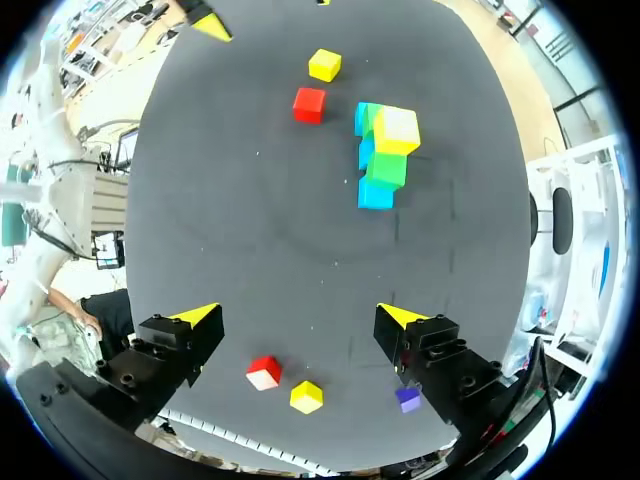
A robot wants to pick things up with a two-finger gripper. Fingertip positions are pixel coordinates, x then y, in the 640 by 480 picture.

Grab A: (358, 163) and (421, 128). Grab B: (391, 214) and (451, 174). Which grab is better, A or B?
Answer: A

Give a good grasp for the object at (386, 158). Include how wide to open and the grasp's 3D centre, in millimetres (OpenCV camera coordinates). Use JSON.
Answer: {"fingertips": [[361, 156], [417, 166]], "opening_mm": 52, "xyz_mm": [71, -61, 163]}

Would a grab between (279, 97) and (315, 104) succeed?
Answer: No

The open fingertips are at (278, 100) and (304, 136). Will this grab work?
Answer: No

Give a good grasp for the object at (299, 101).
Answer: [[289, 106], [332, 113]]

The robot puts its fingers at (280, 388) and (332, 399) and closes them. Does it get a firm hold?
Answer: Yes

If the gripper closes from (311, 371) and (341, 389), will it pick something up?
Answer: No

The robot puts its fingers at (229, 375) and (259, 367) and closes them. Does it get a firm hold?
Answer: No

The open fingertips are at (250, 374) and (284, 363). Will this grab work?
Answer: Yes

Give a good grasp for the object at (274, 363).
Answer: [[246, 362], [281, 362]]

